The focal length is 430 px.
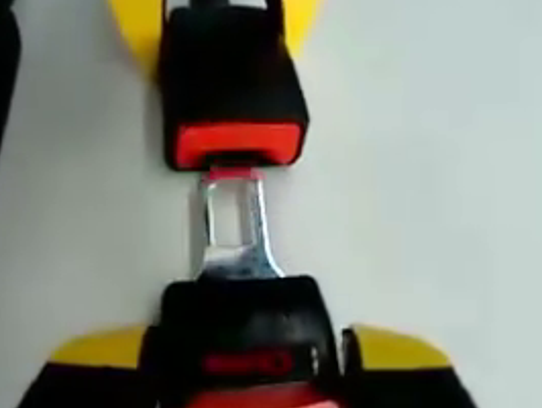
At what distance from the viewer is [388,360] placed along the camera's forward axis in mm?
93

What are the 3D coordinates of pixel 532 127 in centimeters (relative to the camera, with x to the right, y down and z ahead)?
(14.7, -3.7, 20.5)

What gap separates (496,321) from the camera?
0.504 ft

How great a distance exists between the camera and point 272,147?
0.151 metres

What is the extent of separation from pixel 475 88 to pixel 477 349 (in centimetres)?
13.7

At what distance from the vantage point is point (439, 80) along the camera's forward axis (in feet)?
0.678

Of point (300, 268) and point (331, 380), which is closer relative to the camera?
point (331, 380)

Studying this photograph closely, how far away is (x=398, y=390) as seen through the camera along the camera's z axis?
8.1cm

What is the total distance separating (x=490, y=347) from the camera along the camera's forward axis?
14.8 cm

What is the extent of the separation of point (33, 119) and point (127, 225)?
6.4 cm

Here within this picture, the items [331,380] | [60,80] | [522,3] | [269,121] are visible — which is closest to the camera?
[331,380]

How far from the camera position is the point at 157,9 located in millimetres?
137

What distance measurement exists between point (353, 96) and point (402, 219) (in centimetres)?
6.2

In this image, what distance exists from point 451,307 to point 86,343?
0.420 ft

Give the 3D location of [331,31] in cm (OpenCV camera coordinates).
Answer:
(3.2, -8.8, 20.9)

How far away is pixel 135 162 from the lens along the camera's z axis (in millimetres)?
158

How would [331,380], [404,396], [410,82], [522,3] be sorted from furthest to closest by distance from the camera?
1. [522,3]
2. [410,82]
3. [331,380]
4. [404,396]

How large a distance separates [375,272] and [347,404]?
0.071 m

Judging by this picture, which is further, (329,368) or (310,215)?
(310,215)

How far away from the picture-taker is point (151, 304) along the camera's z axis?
136 millimetres

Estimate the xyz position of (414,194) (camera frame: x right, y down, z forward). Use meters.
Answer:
(0.060, -0.003, 0.173)

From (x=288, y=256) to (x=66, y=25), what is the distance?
0.153 meters

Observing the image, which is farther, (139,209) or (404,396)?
(139,209)
